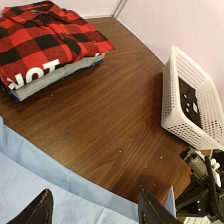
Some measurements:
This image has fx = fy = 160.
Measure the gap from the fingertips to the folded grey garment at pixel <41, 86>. 23.3 cm.
